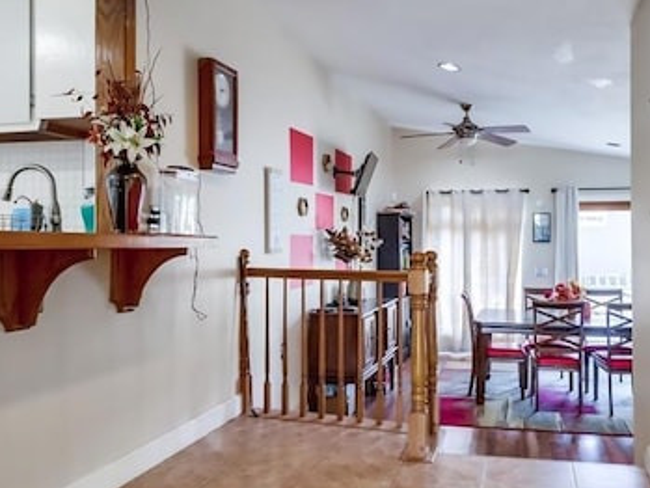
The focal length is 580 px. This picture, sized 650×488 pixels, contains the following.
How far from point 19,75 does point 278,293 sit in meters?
2.14

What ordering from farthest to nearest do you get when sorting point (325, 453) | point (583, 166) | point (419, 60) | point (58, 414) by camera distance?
1. point (583, 166)
2. point (419, 60)
3. point (325, 453)
4. point (58, 414)

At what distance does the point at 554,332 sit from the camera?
484 centimetres

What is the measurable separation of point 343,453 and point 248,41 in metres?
2.55

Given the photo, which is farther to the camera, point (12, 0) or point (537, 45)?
point (537, 45)

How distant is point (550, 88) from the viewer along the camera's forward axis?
14.7 feet

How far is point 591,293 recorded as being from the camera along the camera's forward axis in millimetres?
6391

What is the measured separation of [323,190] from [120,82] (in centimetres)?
288

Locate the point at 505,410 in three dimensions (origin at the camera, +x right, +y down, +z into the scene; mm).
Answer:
(1631, 1499, 5064)

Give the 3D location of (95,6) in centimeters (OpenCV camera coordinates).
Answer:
(-96, -102, 264)

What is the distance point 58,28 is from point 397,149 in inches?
232

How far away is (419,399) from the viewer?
9.35 feet

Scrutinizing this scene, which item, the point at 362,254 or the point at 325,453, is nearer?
the point at 325,453

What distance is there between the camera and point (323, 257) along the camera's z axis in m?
5.26

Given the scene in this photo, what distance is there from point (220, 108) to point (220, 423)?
1.76 meters

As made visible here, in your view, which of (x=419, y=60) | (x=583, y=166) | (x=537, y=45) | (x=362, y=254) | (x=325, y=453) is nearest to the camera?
(x=325, y=453)

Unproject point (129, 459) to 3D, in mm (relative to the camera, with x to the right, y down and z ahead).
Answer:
(-846, 950, 2718)

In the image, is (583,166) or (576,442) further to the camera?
(583,166)

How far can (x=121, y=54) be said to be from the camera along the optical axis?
8.76ft

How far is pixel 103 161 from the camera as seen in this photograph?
2498mm

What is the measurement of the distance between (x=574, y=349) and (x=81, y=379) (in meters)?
3.99

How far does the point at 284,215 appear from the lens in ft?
14.1

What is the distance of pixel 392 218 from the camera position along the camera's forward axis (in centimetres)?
714
